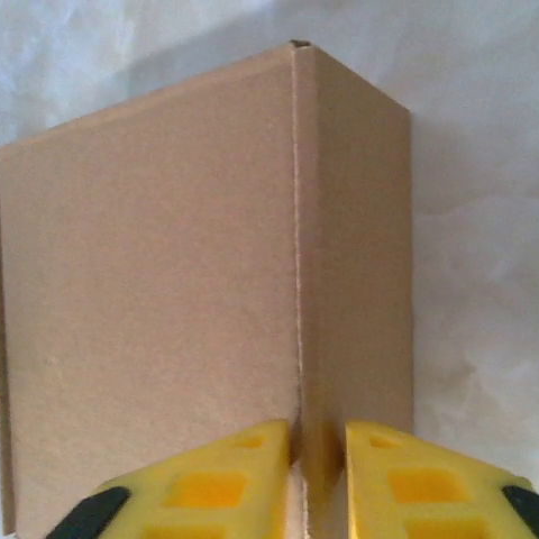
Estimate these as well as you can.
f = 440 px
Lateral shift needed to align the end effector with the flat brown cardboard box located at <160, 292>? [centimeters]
4.0 cm left.
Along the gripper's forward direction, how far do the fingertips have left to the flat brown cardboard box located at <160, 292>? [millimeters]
31 mm.
